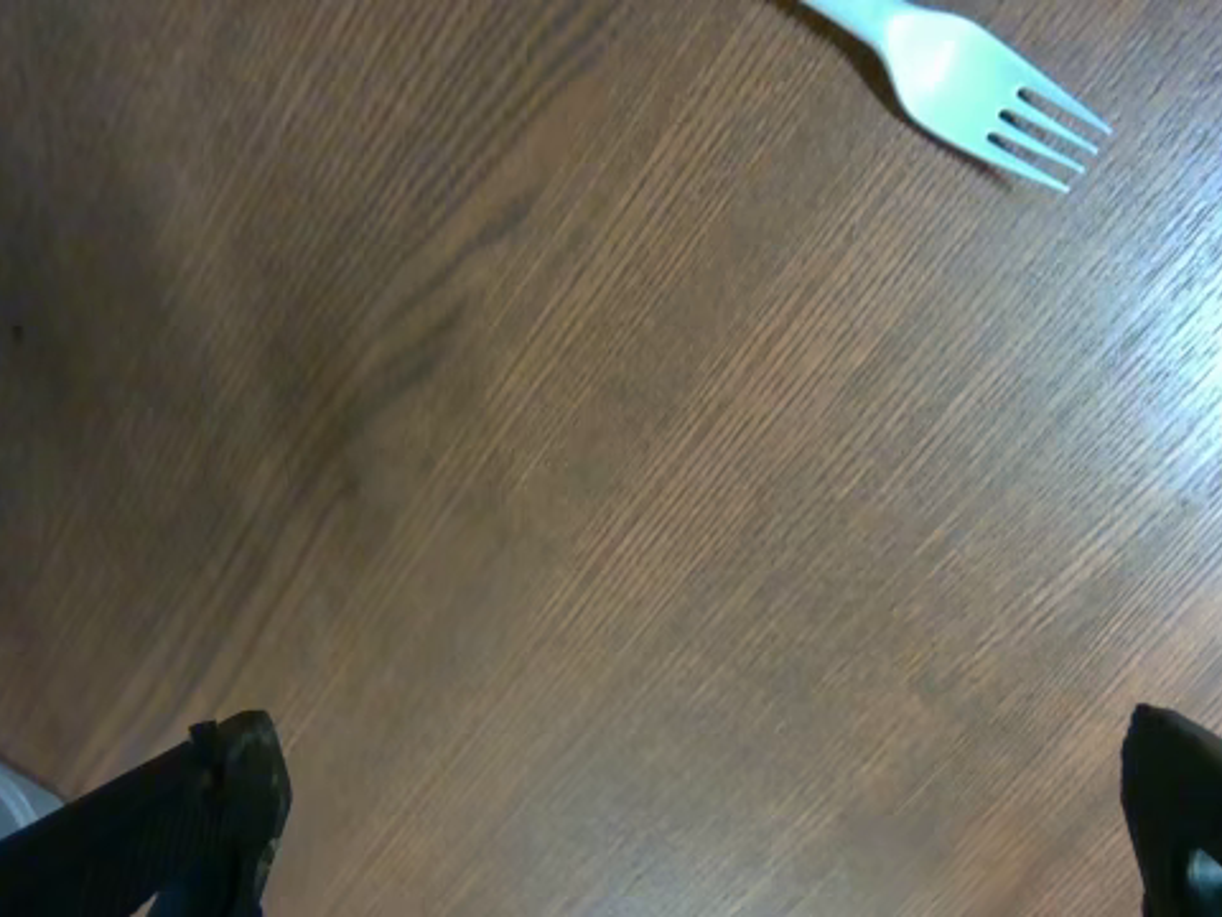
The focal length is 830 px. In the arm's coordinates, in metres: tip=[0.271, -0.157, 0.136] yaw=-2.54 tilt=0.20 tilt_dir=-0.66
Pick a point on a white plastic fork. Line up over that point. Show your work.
White plastic fork: at (963, 80)
Where the gripper would land: (717, 456)
Gap right in the picture ≈ 0.060 m
Gap up in the picture ≈ 0.098 m
Picture right, in the arm's axes = (cos(yaw), sin(yaw)) = (cos(-2.54), sin(-2.54)) = (-0.824, -0.566)
Picture up, in the arm's axes = (-sin(yaw), cos(yaw)) = (0.566, -0.824)
Move = gap right * picture right + gap up * picture up = 0.060 * (-0.824, -0.566) + 0.098 * (0.566, -0.824) = (0.006, -0.115) m
New position = tip + move = (0.271, -0.157) + (0.006, -0.115) = (0.277, -0.272) m
Distance to move = sqrt(0.006^2 + (-0.115)^2) = 0.115 m
Lined up already (within 0.02 m)? 0.115 >= 0.02, so no
